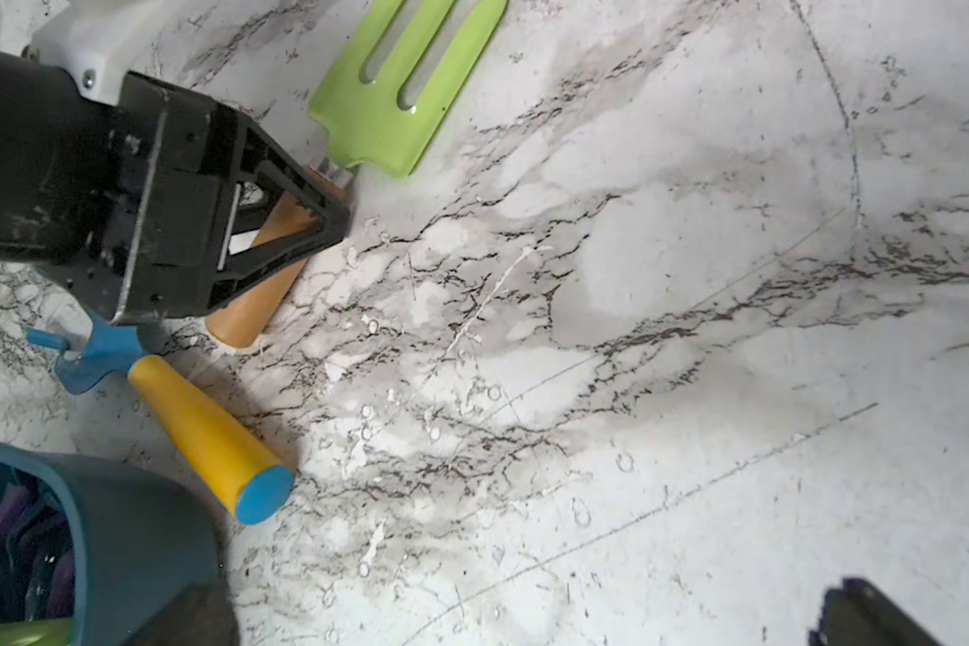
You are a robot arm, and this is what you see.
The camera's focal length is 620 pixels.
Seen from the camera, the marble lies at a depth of 18.4 cm.
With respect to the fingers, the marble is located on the right.
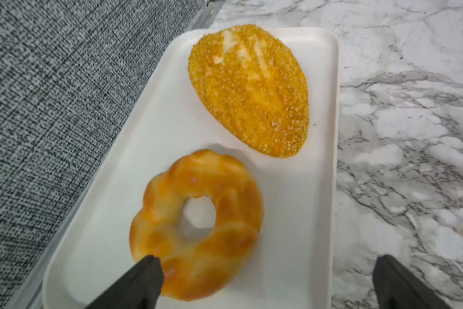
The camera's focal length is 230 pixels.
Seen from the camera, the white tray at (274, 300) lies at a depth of 15.6 cm.
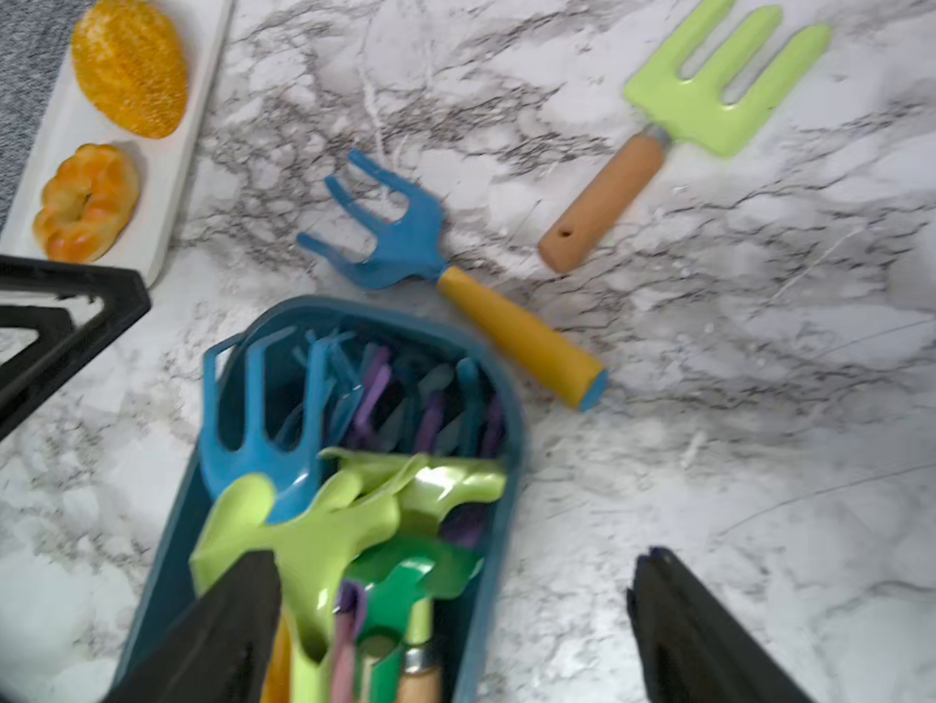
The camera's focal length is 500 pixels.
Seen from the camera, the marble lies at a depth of 22.4 cm.
